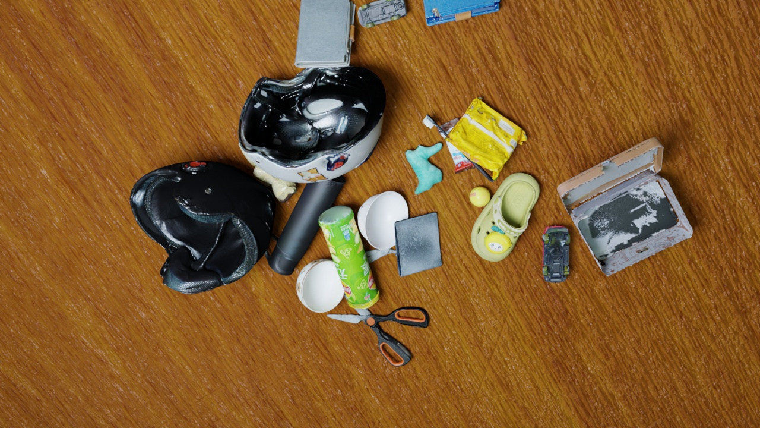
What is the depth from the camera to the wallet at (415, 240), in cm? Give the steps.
Edges: (415, 217), (420, 271)
Physical size parallel to the image plane ≈ 11.2 cm
Apparent size = sqrt((420 - 415)^2 + (271 - 217)^2) = 54 px
Focal length ≈ 540 px
Depth = focal length * physical size / apparent size = 540 * 11.2 / 54 = 112.0 cm
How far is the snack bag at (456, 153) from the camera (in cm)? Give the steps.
Edges: (449, 121), (465, 171)
Physical size parallel to the image plane ≈ 10.1 cm
Apparent size = sqrt((465 - 449)^2 + (171 - 121)^2) = 52 px
Depth = focal length * physical size / apparent size = 540 * 10.1 / 52 = 104.9 cm
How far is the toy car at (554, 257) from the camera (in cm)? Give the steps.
Edges: (556, 225), (556, 282)
Physical size parallel to the image plane ≈ 11.3 cm
Apparent size = 282 - 225 = 57 px
Depth = focal length * physical size / apparent size = 540 * 11.3 / 57 = 107.1 cm
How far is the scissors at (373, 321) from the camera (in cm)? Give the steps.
Edges: (327, 315), (429, 316)
Physical size parallel to the image plane ≈ 22.6 cm
Apparent size = sqrt((429 - 327)^2 + (316 - 315)^2) = 102 px
Depth = focal length * physical size / apparent size = 540 * 22.6 / 102 = 119.6 cm
